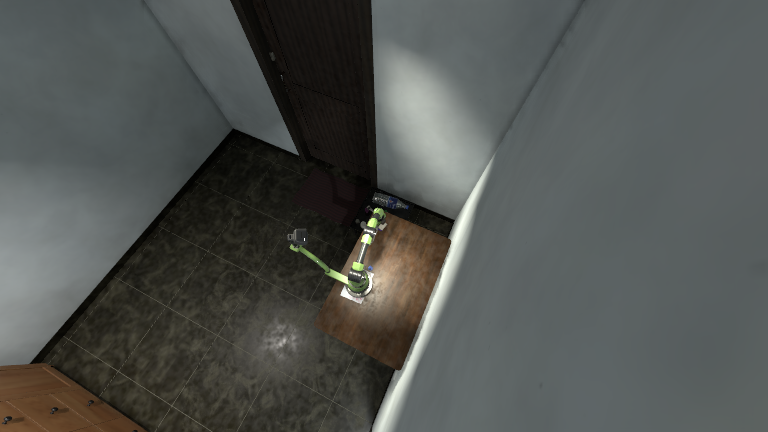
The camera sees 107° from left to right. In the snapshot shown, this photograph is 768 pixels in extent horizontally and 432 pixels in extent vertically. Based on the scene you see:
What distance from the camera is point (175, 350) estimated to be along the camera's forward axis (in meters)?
2.40

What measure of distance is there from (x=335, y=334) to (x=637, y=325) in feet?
5.71

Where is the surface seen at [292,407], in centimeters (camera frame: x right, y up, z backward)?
(-71.4, -149.5, -224.1)

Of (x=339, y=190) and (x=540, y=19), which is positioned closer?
(x=540, y=19)

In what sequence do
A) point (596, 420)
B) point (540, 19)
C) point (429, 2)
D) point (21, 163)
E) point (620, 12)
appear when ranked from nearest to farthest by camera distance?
1. point (596, 420)
2. point (620, 12)
3. point (540, 19)
4. point (429, 2)
5. point (21, 163)

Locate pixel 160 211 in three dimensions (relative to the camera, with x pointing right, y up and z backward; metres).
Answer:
(-2.203, 0.044, -2.830)

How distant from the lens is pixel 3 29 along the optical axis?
60.43 inches

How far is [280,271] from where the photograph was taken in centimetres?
267.2

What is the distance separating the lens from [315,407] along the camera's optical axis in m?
2.24

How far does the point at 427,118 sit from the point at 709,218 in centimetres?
173.2

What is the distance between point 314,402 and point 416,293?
1285 millimetres

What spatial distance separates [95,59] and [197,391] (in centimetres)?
251.3

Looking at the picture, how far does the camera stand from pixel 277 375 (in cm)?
232.9

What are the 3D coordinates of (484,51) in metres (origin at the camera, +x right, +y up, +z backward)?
(0.458, 0.749, -1.308)

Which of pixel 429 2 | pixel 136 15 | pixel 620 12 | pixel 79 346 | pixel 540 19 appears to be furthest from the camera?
pixel 79 346

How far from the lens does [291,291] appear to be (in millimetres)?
2599

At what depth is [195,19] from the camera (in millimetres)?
1979

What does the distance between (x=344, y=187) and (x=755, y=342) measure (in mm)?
2969

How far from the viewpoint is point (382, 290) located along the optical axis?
1.87m

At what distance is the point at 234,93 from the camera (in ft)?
8.51

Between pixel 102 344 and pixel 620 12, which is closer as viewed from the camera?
pixel 620 12

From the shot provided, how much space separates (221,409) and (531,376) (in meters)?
2.72

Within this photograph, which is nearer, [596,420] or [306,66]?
[596,420]
